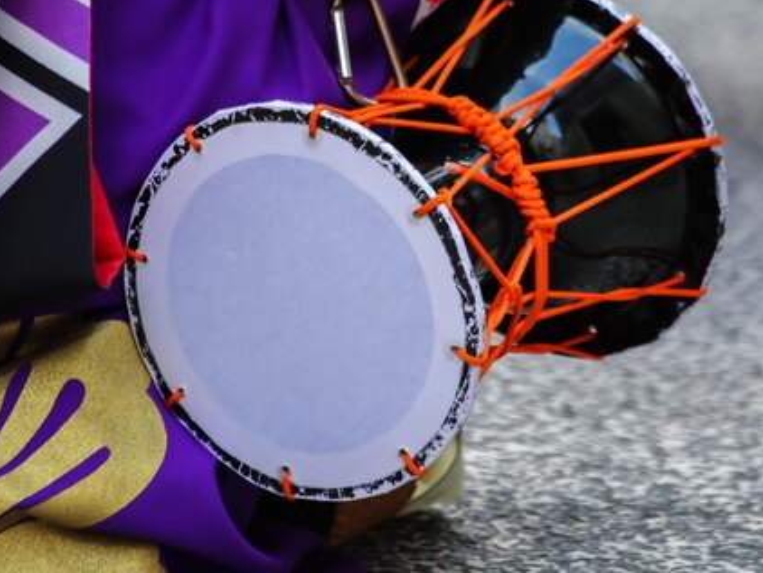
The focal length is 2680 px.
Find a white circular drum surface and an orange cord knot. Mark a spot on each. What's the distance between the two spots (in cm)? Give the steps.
White circular drum surface: pixel (304, 302), depth ≈ 149.8 cm
Orange cord knot: pixel (507, 163), depth ≈ 151.0 cm
Offset in the image plane ≈ 13.8 cm
Depth offset = 151.0 - 149.8 = 1.2 cm
Straight-line distance = √(offset in the image plane² + depth offset²) = √(13.8² + 1.2²) = 13.9 cm
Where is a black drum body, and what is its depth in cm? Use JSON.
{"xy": [579, 131], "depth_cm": 155.7}
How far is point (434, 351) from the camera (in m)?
1.471
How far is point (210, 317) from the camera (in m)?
1.518
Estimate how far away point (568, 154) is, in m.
1.551
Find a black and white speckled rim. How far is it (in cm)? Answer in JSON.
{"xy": [443, 232], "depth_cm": 144.5}
